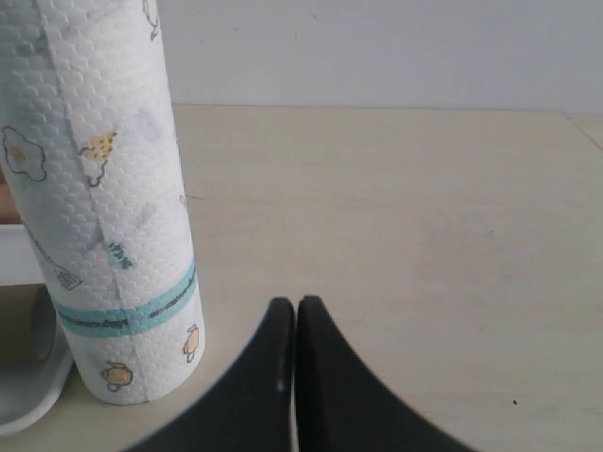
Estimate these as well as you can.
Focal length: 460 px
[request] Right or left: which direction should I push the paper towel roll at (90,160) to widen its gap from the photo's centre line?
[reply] Left
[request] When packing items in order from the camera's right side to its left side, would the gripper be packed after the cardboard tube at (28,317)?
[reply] No
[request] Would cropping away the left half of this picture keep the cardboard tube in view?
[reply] No
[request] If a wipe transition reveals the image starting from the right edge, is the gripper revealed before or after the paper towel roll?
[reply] Before
